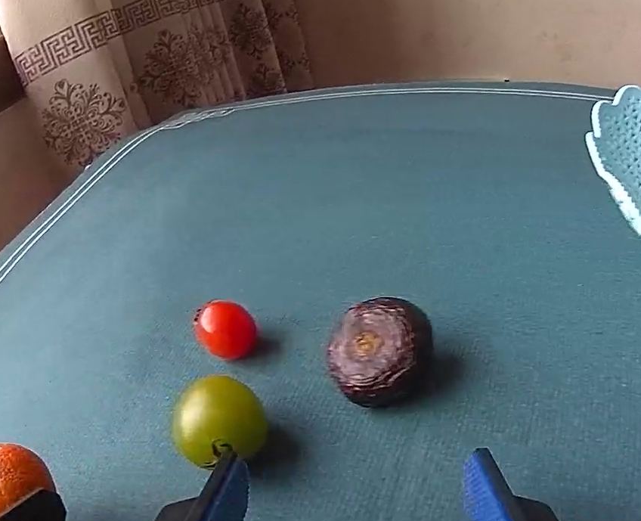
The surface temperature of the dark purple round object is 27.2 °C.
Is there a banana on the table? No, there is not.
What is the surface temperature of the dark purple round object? The surface temperature of the dark purple round object is 27.2 °C.
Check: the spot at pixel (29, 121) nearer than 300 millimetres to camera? No.
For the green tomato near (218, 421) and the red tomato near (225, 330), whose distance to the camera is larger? The red tomato.
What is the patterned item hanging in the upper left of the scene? It is a beige curtain with brown decorative motifs.
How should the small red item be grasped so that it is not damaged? Gently, with light pressure.
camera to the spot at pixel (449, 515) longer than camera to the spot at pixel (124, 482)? No.
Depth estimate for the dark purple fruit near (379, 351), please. 163 millimetres.
